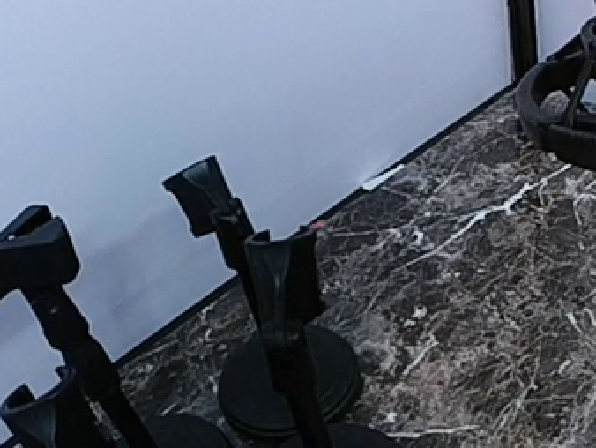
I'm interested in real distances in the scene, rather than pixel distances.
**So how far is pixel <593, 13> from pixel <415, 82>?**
29.8 cm

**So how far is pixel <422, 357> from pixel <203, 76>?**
30.6 cm

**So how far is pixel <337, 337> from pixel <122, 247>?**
20.7 cm

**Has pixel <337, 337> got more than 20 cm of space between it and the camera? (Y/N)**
Y

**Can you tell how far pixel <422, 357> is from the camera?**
45.6 cm

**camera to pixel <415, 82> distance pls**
72.1 cm

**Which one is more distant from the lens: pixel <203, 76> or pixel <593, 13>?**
pixel <593, 13>

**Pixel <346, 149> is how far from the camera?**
67.7 cm

